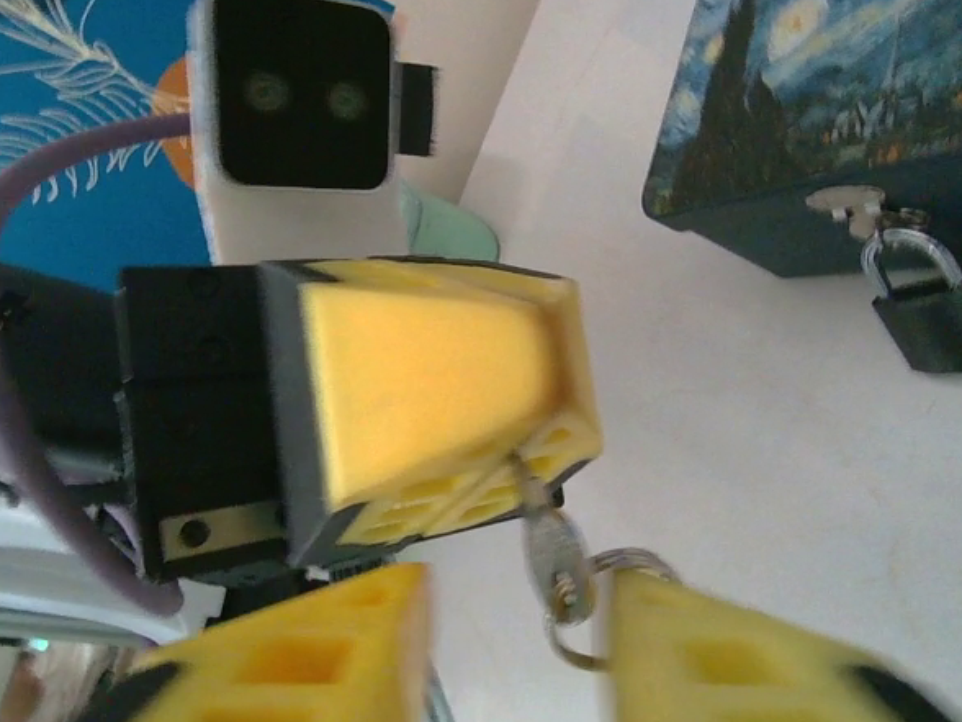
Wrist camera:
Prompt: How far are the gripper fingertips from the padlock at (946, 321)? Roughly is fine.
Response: The padlock at (946, 321) is 16 centimetres away.

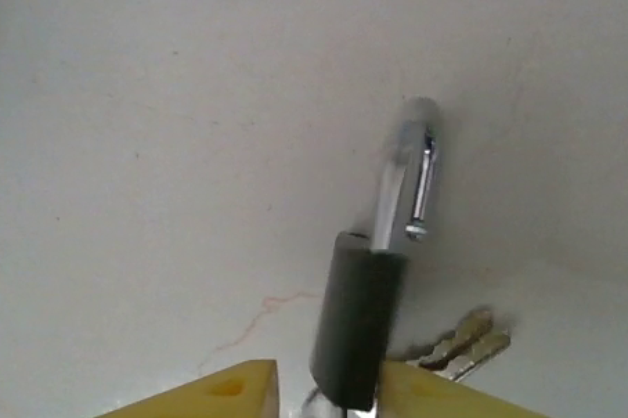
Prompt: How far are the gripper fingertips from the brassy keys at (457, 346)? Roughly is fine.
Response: The brassy keys at (457, 346) is 4 centimetres away.

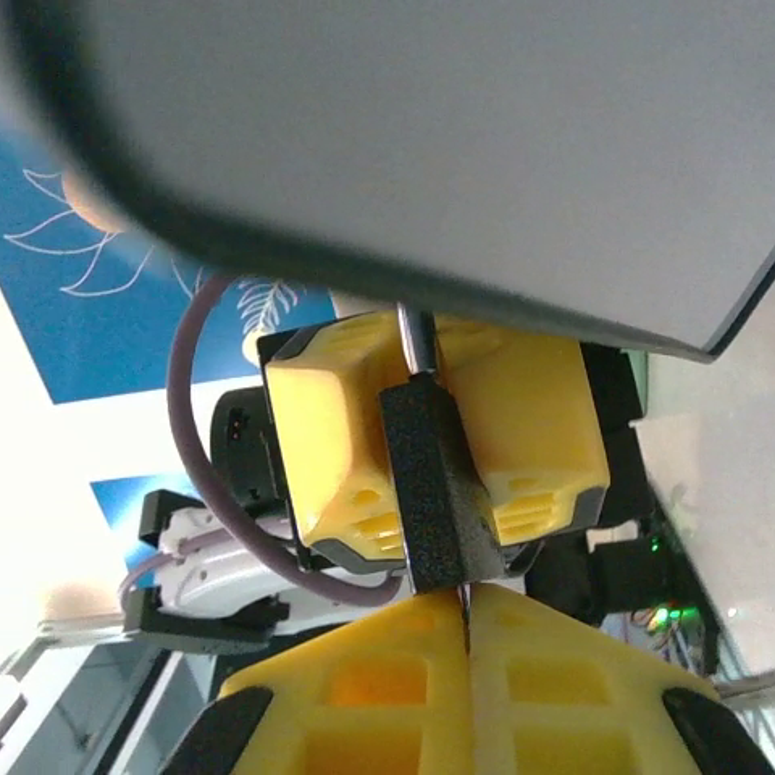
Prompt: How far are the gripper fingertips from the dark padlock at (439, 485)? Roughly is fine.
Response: The dark padlock at (439, 485) is 2 centimetres away.

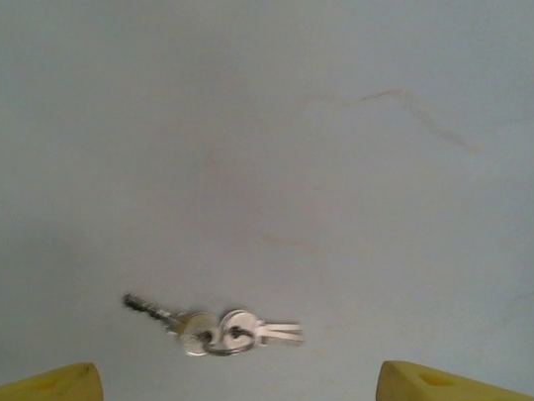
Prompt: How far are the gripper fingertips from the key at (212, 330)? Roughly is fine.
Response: The key at (212, 330) is 6 centimetres away.

